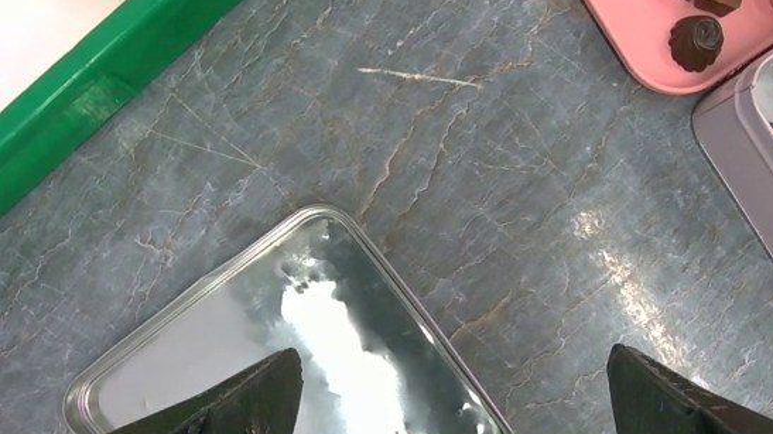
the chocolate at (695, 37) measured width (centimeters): 2.7
